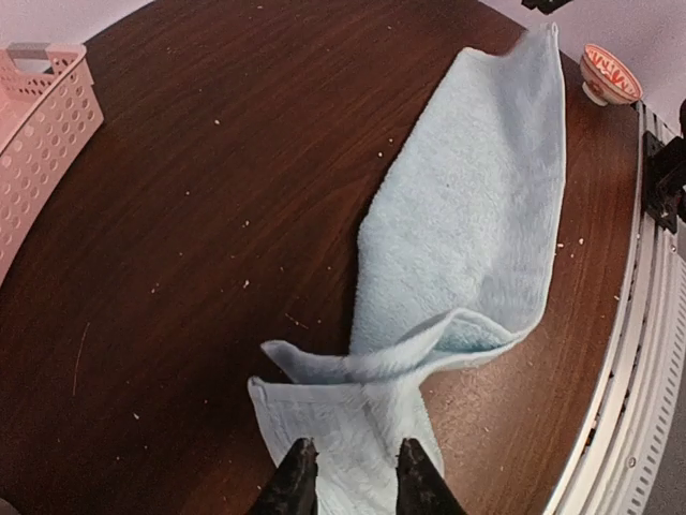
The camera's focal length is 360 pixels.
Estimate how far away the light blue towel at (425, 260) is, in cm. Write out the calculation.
Actual size ≈ 15.2 cm
Edges: (364, 219), (530, 331)
Size in the image = √((530 − 364)² + (331 − 219)²) = 200 px
Depth = focal length × actual size ÷ size in the image = 360 × 15.2 ÷ 200 = 27.4 cm
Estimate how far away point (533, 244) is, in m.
0.279
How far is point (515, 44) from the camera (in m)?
0.440
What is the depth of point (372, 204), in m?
0.281
